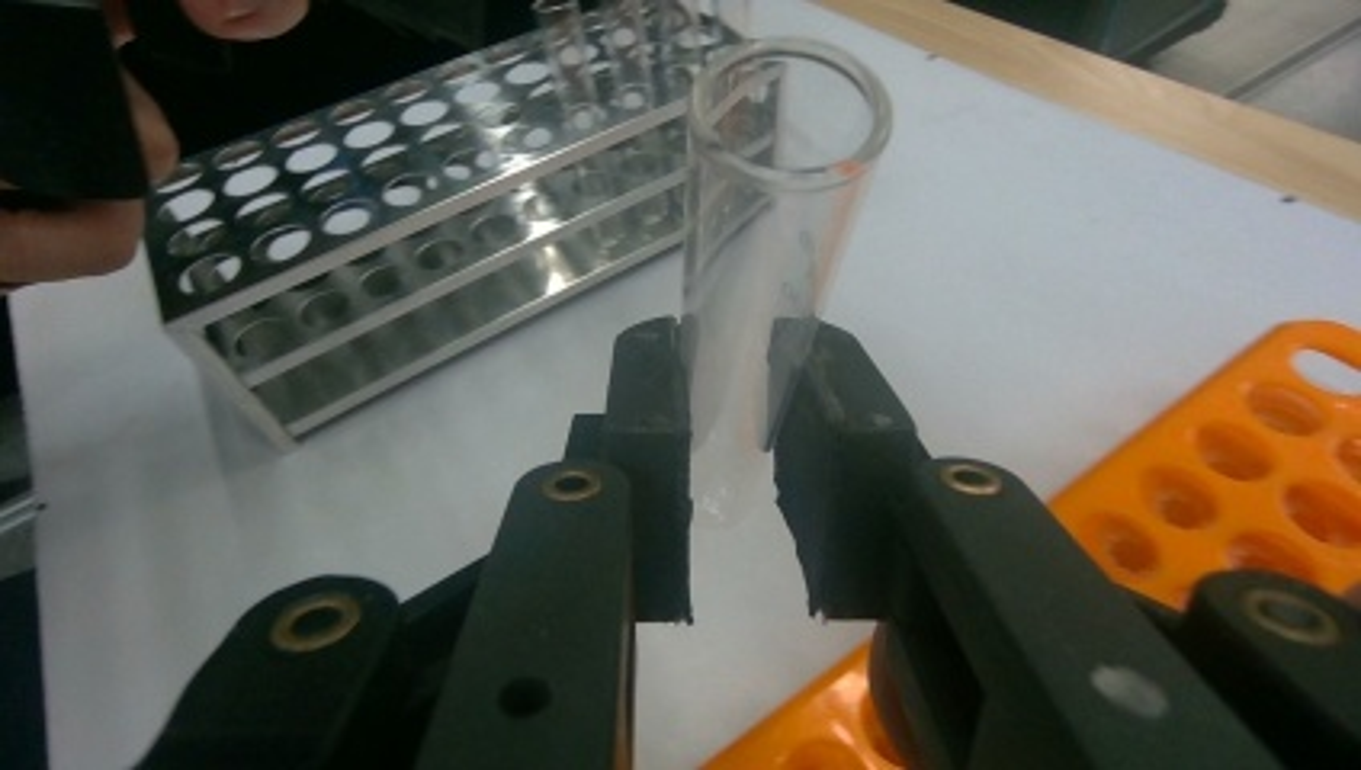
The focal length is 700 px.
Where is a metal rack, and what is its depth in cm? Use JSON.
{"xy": [377, 232], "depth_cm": 23.4}
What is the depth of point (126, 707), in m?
0.211
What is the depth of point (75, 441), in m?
0.283
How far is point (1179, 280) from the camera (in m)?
0.280
